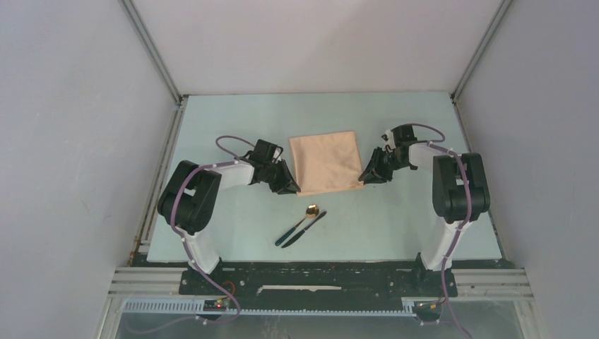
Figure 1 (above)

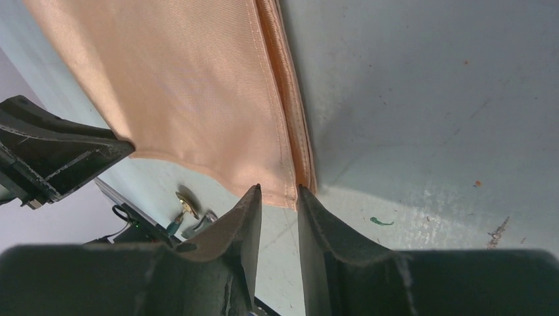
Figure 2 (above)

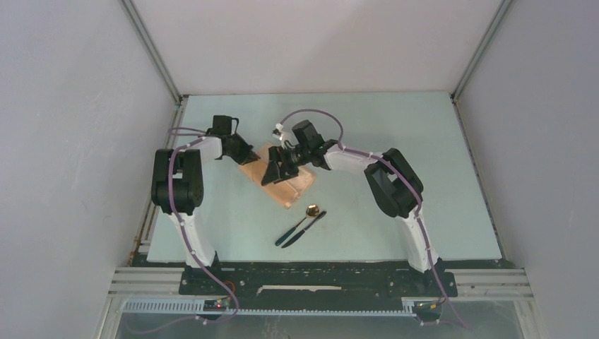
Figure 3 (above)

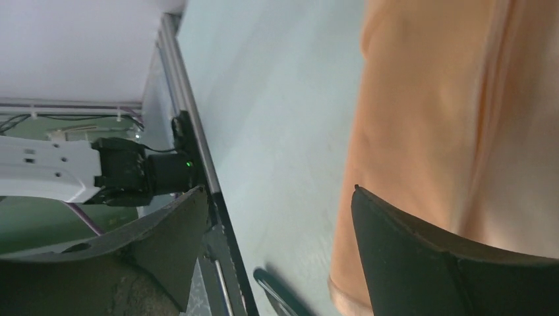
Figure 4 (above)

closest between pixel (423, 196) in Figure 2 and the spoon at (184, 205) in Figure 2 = Pixel (423, 196) in Figure 2.
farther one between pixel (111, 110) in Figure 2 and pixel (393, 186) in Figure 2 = Pixel (111, 110) in Figure 2.
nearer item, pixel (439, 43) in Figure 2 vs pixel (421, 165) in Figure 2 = Pixel (439, 43) in Figure 2.
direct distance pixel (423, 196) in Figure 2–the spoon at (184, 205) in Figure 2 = 27.1 centimetres.
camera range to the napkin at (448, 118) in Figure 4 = 15.4 centimetres.
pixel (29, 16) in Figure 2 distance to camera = 30.7 centimetres.
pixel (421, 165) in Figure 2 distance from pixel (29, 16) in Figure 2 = 41.4 centimetres.
